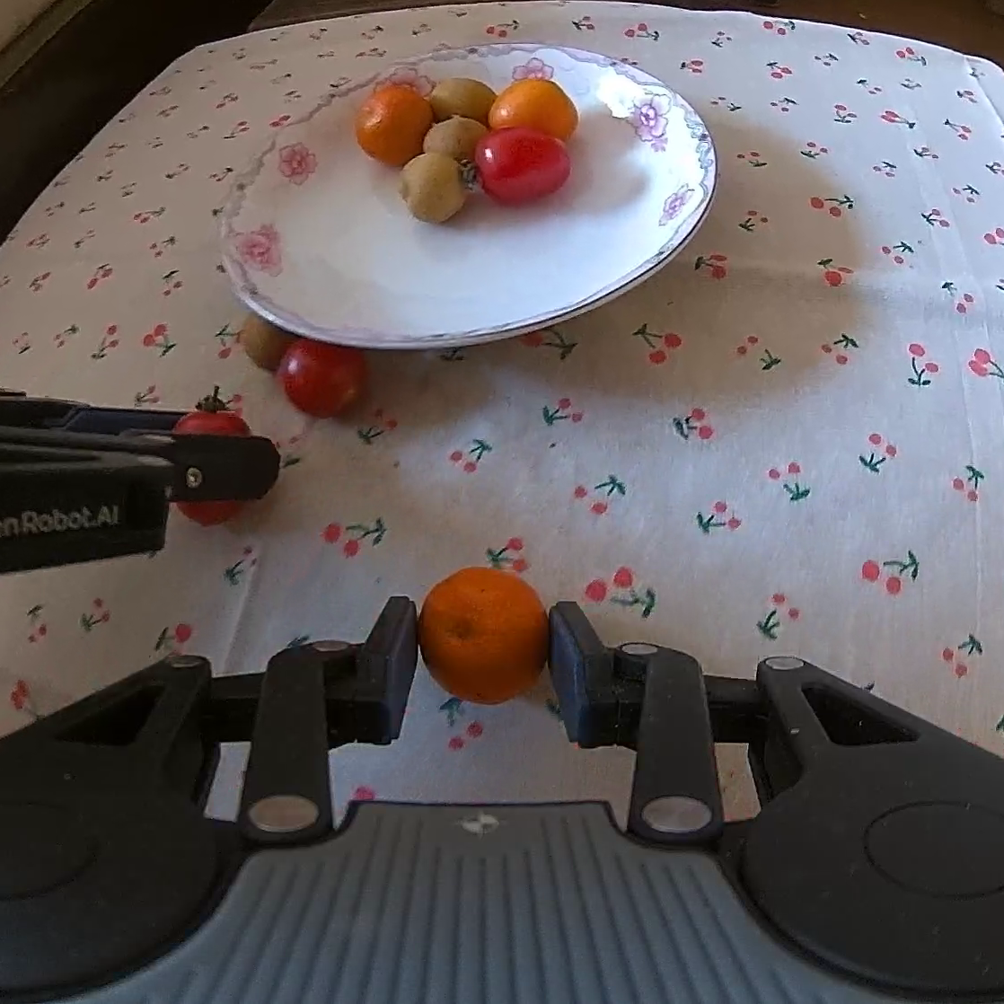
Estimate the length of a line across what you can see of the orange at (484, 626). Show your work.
Actual span ≈ 2.9 cm
Edges: (484, 567), (484, 704)
Apparent span = 704 - 567 = 137 px
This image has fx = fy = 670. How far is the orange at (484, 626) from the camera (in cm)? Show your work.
Distance = focal length · actual span / apparent span = 670 · 2.9 / 137 = 14.2 cm
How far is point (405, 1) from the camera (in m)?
0.378
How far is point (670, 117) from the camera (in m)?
0.228
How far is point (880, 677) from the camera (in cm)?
15.2
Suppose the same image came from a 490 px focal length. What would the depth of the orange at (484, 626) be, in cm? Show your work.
Distance = focal length · actual span / apparent span = 490 · 2.9 / 137 = 10.4 cm
